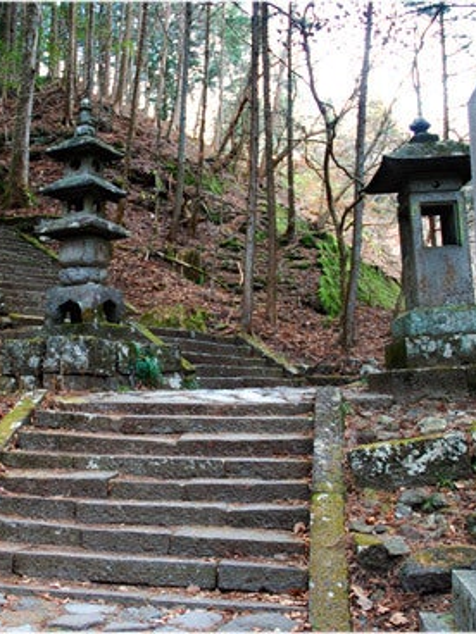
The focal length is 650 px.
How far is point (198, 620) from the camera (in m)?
3.97
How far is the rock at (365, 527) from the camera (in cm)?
443.0
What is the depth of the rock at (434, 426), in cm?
533.6
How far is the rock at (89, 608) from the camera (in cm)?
422.7
